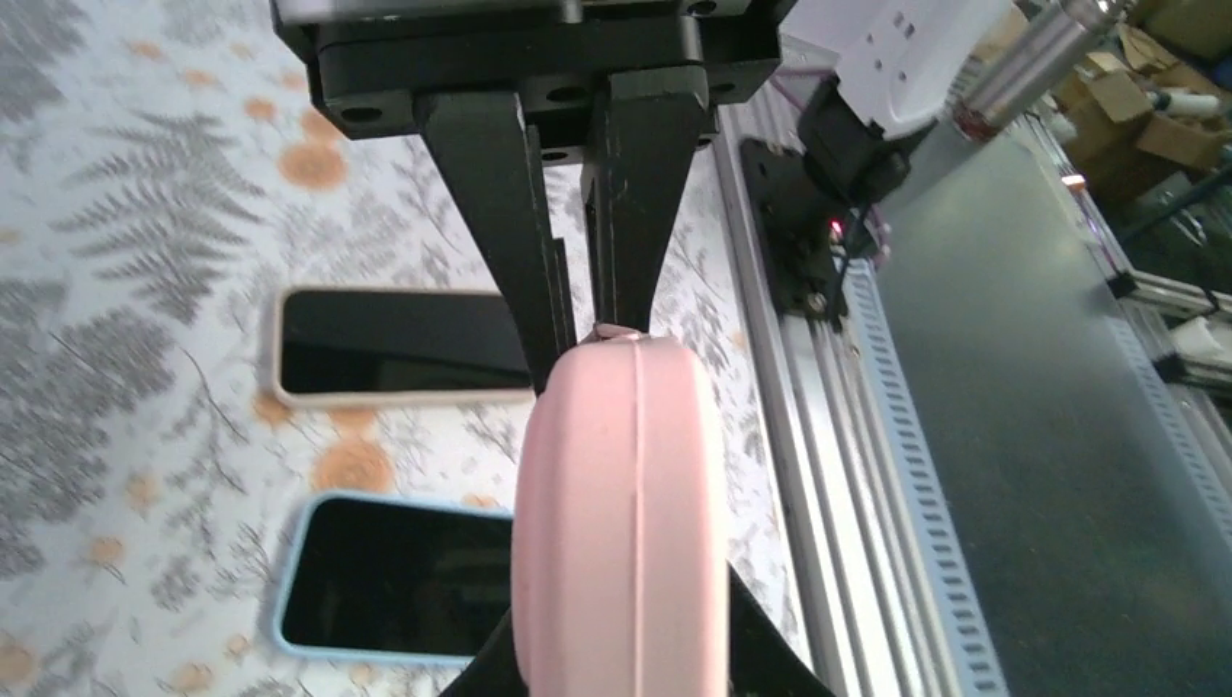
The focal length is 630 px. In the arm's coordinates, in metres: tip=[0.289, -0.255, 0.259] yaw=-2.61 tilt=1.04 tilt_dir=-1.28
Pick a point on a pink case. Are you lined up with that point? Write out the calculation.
Pink case: pixel (622, 492)
Going straight down, the gripper lands at: (630, 574)
Offset right in the picture: about -0.014 m
Offset up in the picture: about 0.001 m
Picture right, in the arm's axes = (cos(yaw), sin(yaw)) = (cos(-2.61), sin(-2.61)) = (-0.862, -0.507)
Picture up, in the arm's axes = (-sin(yaw), cos(yaw)) = (0.507, -0.862)
Move = offset right * picture right + offset up * picture up = -0.014 * (-0.862, -0.507) + 0.001 * (0.507, -0.862) = (0.013, 0.006) m
New position = tip + move = (0.289, -0.255) + (0.013, 0.006) = (0.302, -0.249) m
Distance to move = sqrt(0.013^2 + 0.006^2) = 0.014 m
Lined up (within 0.02 m)? 0.014 < 0.02, so yes
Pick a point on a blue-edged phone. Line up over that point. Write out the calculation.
Blue-edged phone: pixel (395, 580)
Going straight down, the gripper lands at: (630, 574)
Offset right in the picture: about -0.026 m
Offset up in the picture: about 0.043 m
Picture right, in the arm's axes = (cos(yaw), sin(yaw)) = (cos(-2.61), sin(-2.61)) = (-0.862, -0.507)
Picture up, in the arm's axes = (-sin(yaw), cos(yaw)) = (0.507, -0.862)
Move = offset right * picture right + offset up * picture up = -0.026 * (-0.862, -0.507) + 0.043 * (0.507, -0.862) = (0.044, -0.024) m
New position = tip + move = (0.289, -0.255) + (0.044, -0.024) = (0.333, -0.279) m
Distance to move = sqrt(0.044^2 + (-0.024)^2) = 0.050 m
Lined up before moving (within 0.02 m)? 0.050 >= 0.02, so no
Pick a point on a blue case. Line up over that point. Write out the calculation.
Blue case: pixel (310, 652)
Going straight down, the gripper lands at: (630, 574)
Offset right in the picture: about -0.056 m
Offset up in the picture: about 0.009 m (as if seen from straight overhead; perspective puts the point's pixel below the landing spot)
Picture right, in the arm's axes = (cos(yaw), sin(yaw)) = (cos(-2.61), sin(-2.61)) = (-0.862, -0.507)
Picture up, in the arm's axes = (-sin(yaw), cos(yaw)) = (0.507, -0.862)
Move = offset right * picture right + offset up * picture up = -0.056 * (-0.862, -0.507) + 0.009 * (0.507, -0.862) = (0.053, 0.021) m
New position = tip + move = (0.289, -0.255) + (0.053, 0.021) = (0.342, -0.234) m
Distance to move = sqrt(0.053^2 + 0.021^2) = 0.057 m
Lined up before moving (within 0.02 m)? 0.057 >= 0.02, so no
